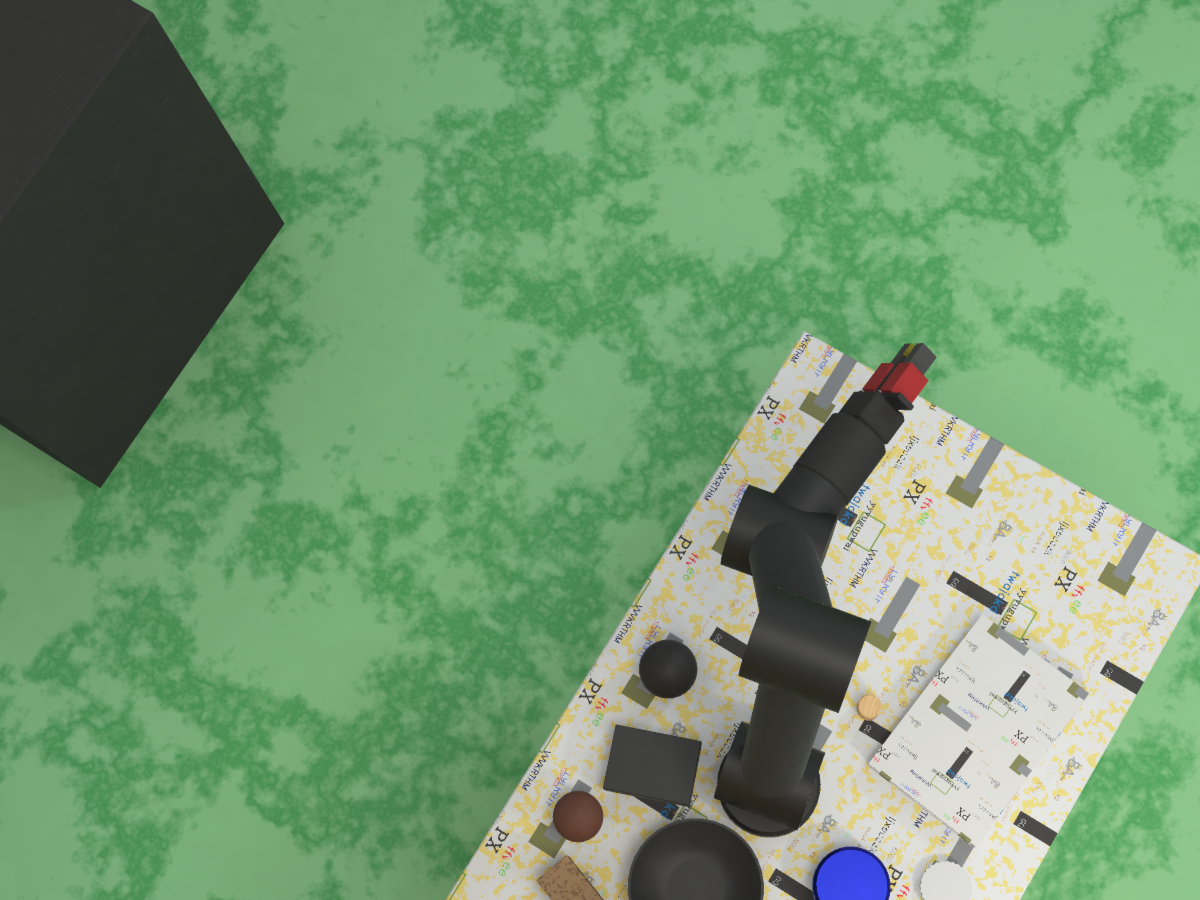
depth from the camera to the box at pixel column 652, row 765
about 2.21 metres
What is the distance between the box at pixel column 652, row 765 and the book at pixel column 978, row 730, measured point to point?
about 0.37 metres
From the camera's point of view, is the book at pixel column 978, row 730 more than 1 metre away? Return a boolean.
true
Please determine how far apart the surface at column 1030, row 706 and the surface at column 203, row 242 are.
about 1.43 metres
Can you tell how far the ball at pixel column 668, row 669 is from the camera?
about 2.20 metres
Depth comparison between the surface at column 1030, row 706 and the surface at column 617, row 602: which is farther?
the surface at column 617, row 602
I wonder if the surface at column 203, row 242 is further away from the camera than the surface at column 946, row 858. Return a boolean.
true
